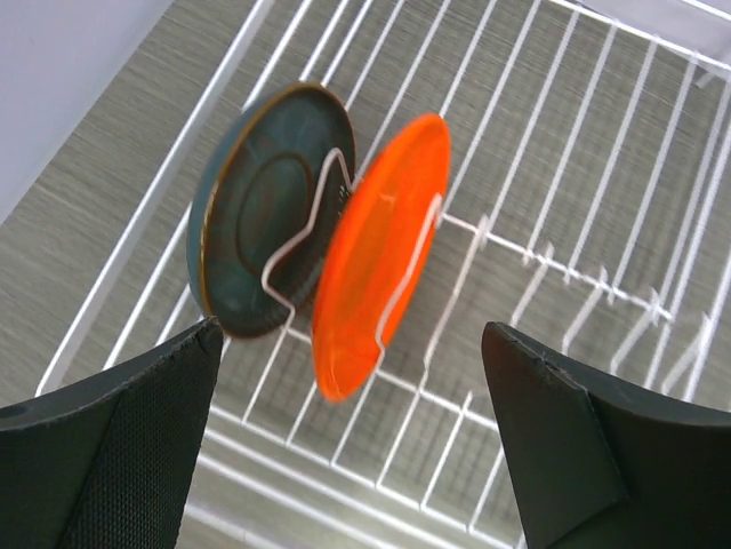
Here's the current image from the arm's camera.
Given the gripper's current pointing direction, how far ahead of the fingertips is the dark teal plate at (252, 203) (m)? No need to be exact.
0.08 m

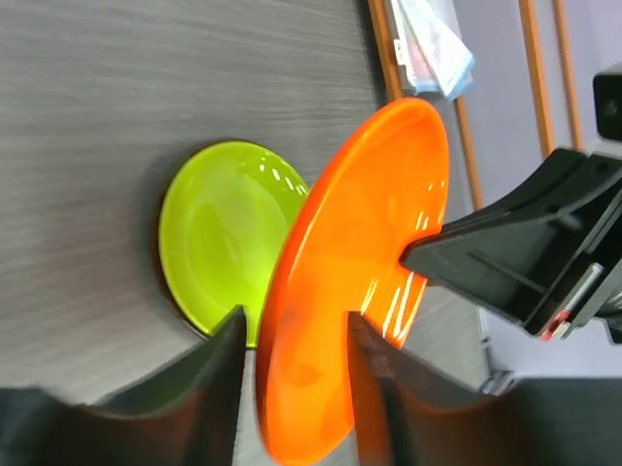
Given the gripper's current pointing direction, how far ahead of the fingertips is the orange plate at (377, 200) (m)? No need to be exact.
0.07 m

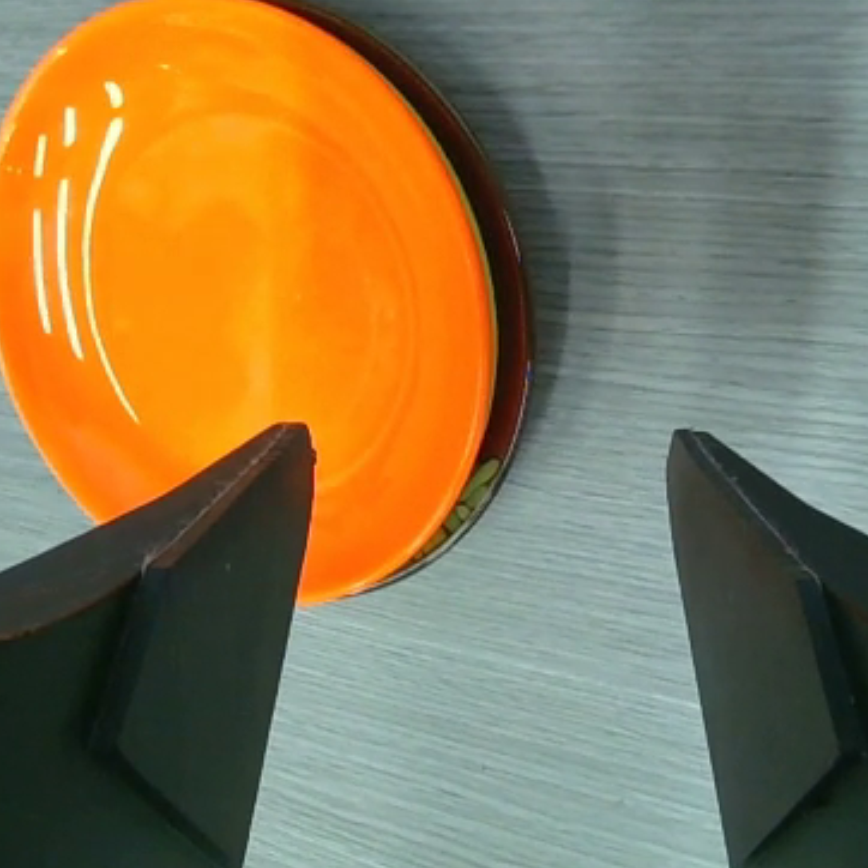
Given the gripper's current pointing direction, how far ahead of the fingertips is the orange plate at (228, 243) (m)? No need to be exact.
0.09 m

